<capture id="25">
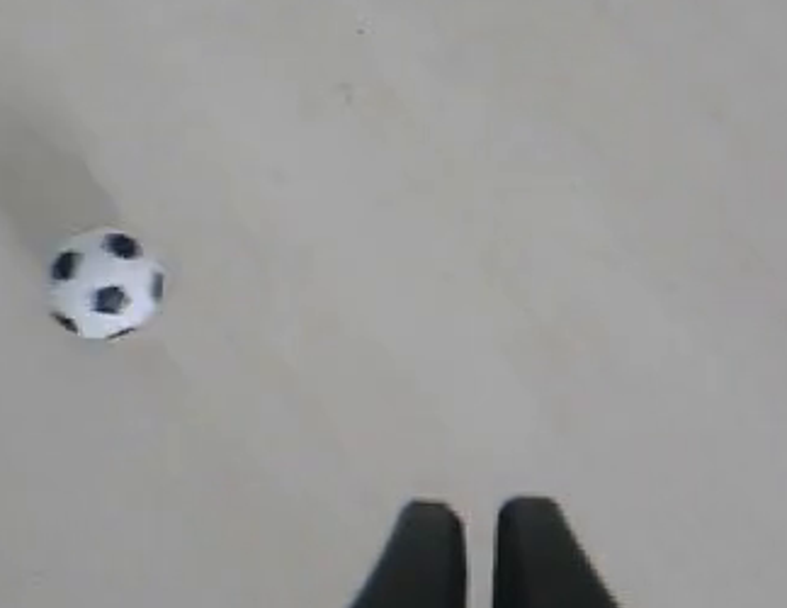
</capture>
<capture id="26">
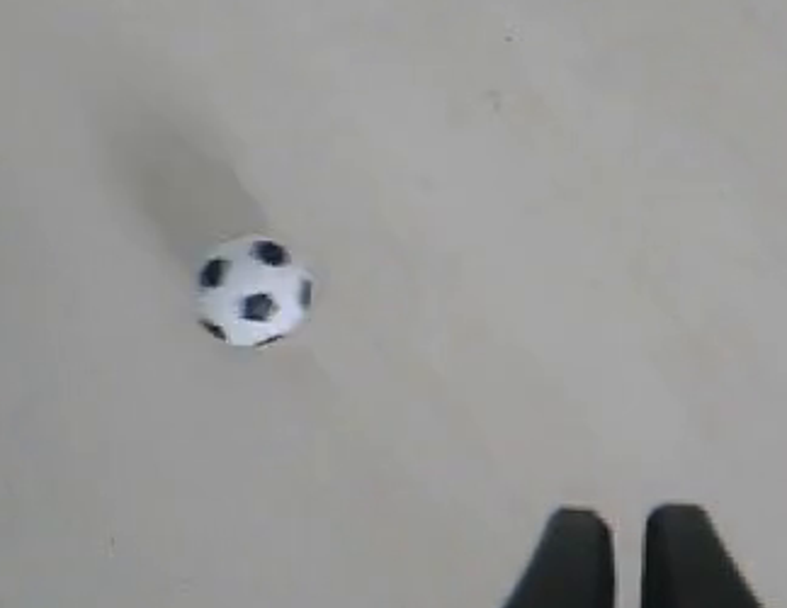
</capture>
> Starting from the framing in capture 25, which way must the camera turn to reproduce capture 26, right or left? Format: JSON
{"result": "left"}
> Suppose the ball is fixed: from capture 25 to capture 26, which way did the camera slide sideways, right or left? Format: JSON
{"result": "left"}
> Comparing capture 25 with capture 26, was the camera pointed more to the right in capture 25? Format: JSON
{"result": "yes"}
